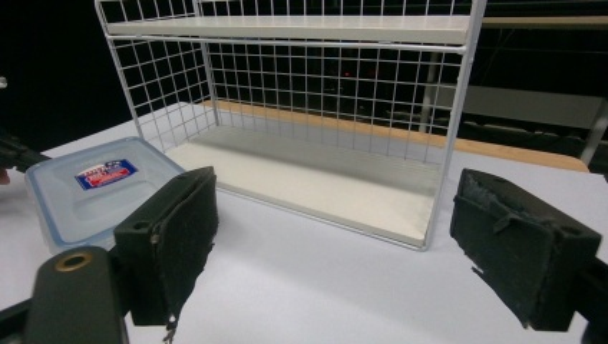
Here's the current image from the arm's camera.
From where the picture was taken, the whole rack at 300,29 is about 27.2 cm away.
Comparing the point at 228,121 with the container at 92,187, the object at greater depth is the point at 228,121.
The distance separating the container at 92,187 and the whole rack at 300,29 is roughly 24.9 cm.
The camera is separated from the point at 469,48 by 22.2 cm.
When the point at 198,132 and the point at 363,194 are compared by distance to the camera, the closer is the point at 363,194.
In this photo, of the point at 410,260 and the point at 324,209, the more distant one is the point at 324,209.
